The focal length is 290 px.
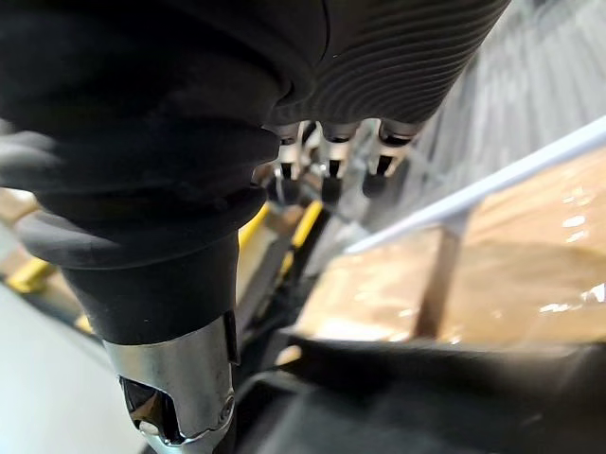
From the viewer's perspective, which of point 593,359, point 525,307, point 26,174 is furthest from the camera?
point 525,307

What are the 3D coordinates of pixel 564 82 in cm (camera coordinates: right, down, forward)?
(86.9, -50.3, 90.4)

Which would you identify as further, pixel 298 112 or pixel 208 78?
pixel 298 112

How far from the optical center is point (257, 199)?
68 millimetres

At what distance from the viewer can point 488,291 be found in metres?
0.11

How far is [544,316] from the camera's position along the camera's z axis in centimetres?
8.8

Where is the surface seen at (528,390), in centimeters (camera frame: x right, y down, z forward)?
(6.8, 4.4, 8.3)

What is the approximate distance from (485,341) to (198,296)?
96 millimetres

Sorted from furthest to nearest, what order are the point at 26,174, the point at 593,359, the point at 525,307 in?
the point at 525,307, the point at 593,359, the point at 26,174

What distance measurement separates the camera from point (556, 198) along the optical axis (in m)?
0.11

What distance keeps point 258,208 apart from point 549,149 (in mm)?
173

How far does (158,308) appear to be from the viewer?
6.1cm

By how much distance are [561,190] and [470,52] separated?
8.0 centimetres

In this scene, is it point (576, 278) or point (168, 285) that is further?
point (576, 278)

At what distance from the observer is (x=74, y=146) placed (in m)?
0.04

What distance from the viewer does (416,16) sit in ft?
0.17

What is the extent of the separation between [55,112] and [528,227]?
142mm

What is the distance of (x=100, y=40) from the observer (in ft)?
0.12

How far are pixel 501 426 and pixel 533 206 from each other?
8.2 centimetres

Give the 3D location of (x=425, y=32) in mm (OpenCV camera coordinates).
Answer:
(24, -39, 53)

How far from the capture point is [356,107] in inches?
2.96

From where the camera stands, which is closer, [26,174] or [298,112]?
[26,174]
